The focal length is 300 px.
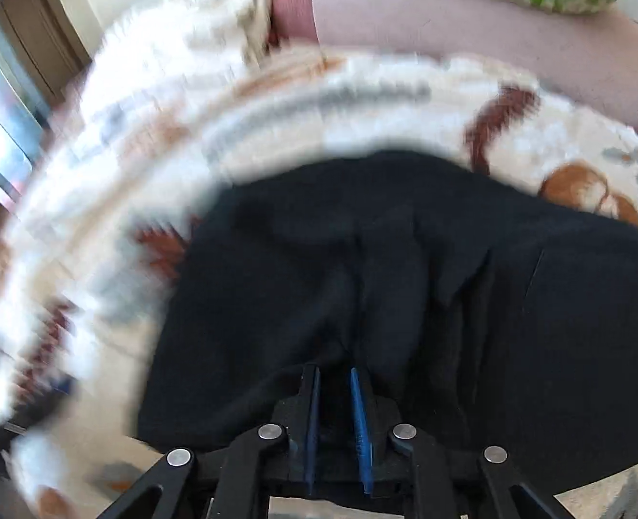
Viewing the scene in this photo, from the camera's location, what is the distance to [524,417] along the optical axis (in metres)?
0.091

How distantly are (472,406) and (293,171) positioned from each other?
6.98 inches

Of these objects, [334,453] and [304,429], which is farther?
[334,453]

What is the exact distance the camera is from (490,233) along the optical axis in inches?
5.63

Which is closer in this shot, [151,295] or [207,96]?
[151,295]

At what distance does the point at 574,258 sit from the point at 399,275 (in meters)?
0.109

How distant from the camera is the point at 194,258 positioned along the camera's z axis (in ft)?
0.548

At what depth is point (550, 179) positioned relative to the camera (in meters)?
0.183

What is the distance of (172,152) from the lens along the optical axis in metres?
0.272

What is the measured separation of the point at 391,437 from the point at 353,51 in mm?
458

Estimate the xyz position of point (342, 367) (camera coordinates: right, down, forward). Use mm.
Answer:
(10, 46, 121)

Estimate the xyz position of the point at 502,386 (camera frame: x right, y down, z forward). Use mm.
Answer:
(80, 53, 103)

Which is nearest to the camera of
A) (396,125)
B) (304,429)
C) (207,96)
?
(304,429)

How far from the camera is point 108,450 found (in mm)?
126

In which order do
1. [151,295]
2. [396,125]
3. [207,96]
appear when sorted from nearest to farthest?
[151,295] → [396,125] → [207,96]

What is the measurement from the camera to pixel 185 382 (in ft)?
0.416

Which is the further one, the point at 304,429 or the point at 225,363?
the point at 225,363

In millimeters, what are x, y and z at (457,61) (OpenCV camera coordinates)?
(188, -288, 317)

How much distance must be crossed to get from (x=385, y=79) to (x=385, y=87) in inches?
0.97

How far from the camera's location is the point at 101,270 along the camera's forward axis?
0.205 meters

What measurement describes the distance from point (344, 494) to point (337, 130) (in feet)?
0.834

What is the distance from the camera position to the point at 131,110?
1.221 feet

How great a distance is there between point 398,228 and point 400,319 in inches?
2.01
